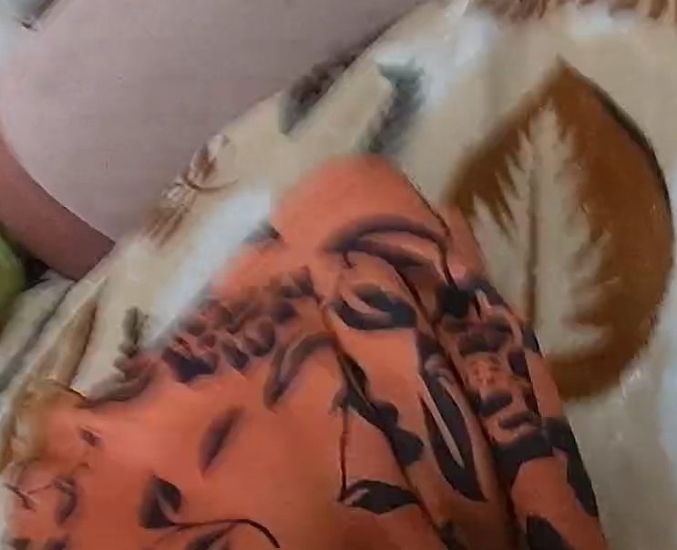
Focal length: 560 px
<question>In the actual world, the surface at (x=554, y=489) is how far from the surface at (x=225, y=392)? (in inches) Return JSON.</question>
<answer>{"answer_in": 3.7}</answer>
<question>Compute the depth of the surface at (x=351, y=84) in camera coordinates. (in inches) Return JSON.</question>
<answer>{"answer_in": 12.9}</answer>
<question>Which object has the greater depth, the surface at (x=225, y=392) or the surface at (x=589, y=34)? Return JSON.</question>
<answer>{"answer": "surface at (x=589, y=34)"}</answer>
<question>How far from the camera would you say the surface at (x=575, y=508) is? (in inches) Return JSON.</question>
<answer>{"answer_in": 3.7}</answer>
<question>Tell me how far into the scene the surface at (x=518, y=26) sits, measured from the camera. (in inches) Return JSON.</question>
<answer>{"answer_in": 10.2}</answer>
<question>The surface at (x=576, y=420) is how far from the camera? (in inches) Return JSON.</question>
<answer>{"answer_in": 5.6}</answer>
